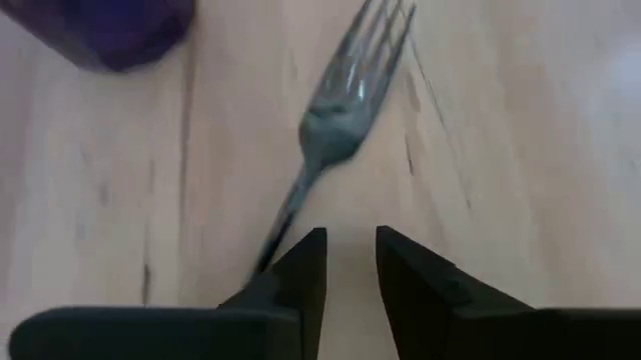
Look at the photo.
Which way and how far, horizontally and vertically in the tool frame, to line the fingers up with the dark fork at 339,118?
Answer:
0.4 centimetres left, 3.7 centimetres up.
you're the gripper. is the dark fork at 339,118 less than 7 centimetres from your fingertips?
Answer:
Yes.
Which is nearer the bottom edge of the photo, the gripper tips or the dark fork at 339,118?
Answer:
The gripper tips.
